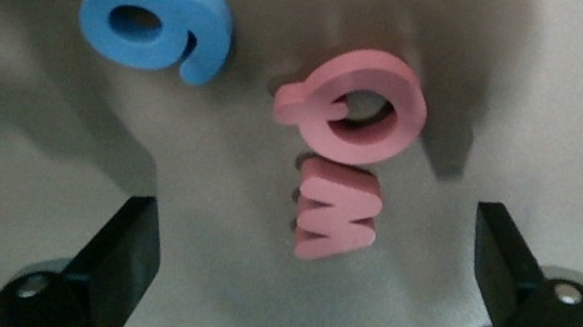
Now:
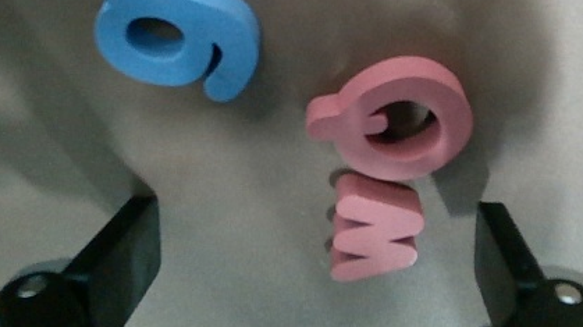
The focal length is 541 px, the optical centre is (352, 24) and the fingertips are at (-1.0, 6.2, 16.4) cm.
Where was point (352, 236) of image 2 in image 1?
[314, 216]
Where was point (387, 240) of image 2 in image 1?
[347, 220]
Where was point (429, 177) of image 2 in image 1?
[386, 162]
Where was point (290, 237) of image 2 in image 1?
[257, 215]
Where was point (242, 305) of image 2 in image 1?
[212, 282]
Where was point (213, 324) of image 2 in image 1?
[184, 299]
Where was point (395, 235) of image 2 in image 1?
[355, 217]
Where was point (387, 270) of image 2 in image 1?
[347, 250]
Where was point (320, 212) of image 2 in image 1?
[286, 192]
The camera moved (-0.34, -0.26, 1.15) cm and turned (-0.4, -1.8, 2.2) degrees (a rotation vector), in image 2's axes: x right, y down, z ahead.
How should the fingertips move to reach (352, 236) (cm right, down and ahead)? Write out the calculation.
In image 1: (314, 216)
Lens distortion: small
Corrected for the turn = (314, 216) rotated by (0.4, 1.8, -2.2) degrees = (338, 212)
Shift in y = 212 - 236 = -24 px
Pixels from centre = 212 - 24 = 188 px
Depth = (focal length × move down - pixels from centre × move ahead) / shift = (541 × (-0.26) - 188 × 1.15) / (-24) = (-140.66 - 216.2) / (-24) = -356.86 / (-24) = 14.9 cm
Right of the camera = (x - centre x) × depth / focal length = (352 - 352) × 14.9 / 541 = 0.0 cm
Down from the camera = (y - centre y) × depth / focal length = (236 - 24) × 14.9 / 541 = 5.8 cm
Offset = (right, down, depth) - fingertips = (0.0, 5.8, 14.9) - (-1.0, 6.2, 16.4) = (1.0, -0.4, -1.5) cm
Between the fingers? yes
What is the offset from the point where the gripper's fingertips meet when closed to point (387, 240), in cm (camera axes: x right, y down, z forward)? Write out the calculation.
In image 1: (347, 220)
Lens distortion: small
Corrected for the turn = (347, 220) rotated by (0.4, 1.8, -2.2) degrees = (371, 216)
Shift in y = 216 - 240 = -24 px
Pixels from centre = 216 - 24 = 192 px
Depth = (focal length × move down - pixels from centre × move ahead) / shift = (541 × (-0.26) - 192 × 1.15) / (-24) = (-140.66 - 220.8) / (-24) = -361.46 / (-24) = 15.1 cm
Right of the camera = (x - centre x) × depth / focal length = (387 - 352) × 15.1 / 541 = 1.0 cm
Down from the camera = (y - centre y) × depth / focal length = (240 - 24) × 15.1 / 541 = 6.0 cm
Offset = (right, down, depth) - fingertips = (1.0, 6.0, 15.1) - (-1.0, 6.2, 16.4) = (2.0, -0.2, -1.3) cm
Between the fingers? maybe
